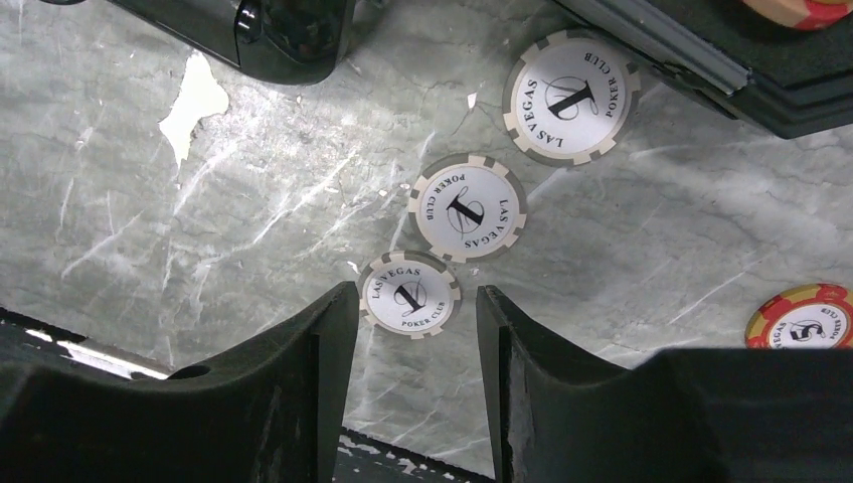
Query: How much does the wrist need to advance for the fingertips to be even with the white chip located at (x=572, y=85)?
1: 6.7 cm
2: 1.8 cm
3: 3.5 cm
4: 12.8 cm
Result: 3
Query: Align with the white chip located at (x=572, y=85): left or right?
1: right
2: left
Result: 1
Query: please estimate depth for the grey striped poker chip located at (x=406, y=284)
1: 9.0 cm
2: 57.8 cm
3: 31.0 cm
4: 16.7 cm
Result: 4
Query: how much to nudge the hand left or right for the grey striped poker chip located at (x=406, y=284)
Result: Left 0.5 cm
